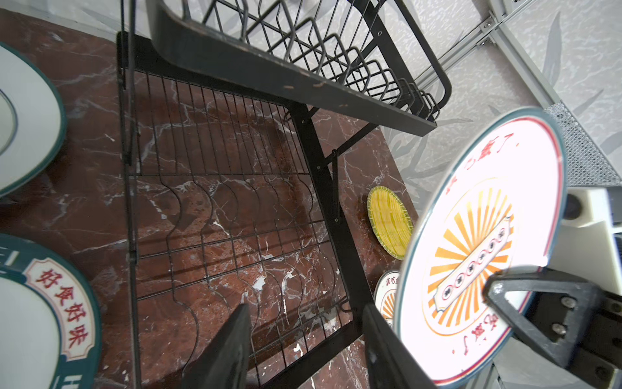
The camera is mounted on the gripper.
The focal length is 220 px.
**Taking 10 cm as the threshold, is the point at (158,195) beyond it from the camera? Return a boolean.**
true

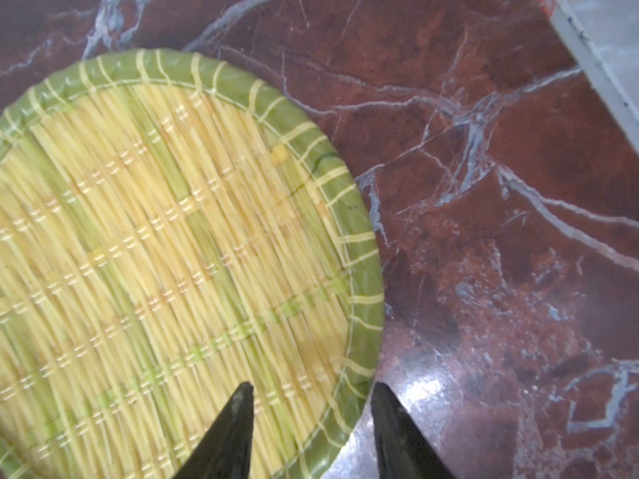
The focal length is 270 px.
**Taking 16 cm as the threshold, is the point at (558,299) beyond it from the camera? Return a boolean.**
false

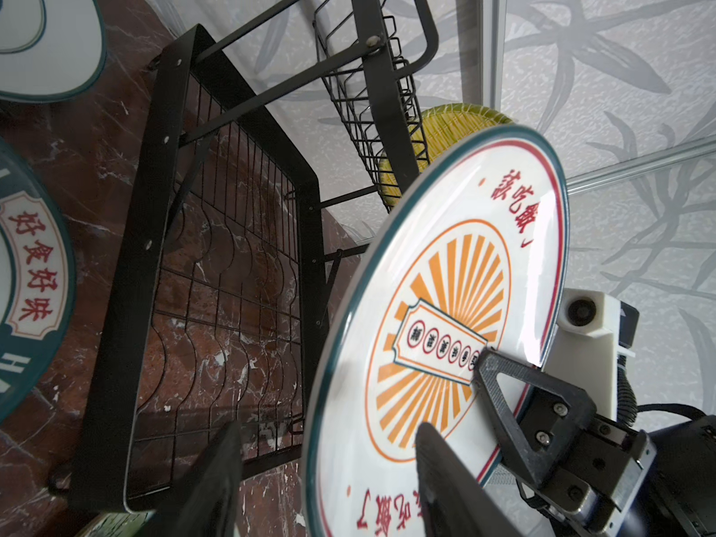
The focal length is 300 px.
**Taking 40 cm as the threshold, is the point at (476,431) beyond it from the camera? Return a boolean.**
false

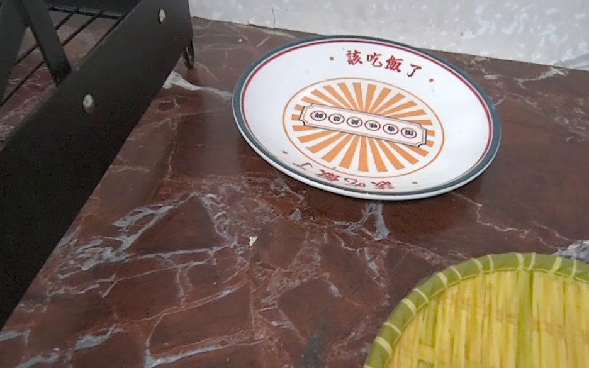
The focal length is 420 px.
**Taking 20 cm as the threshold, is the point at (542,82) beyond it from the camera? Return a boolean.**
true

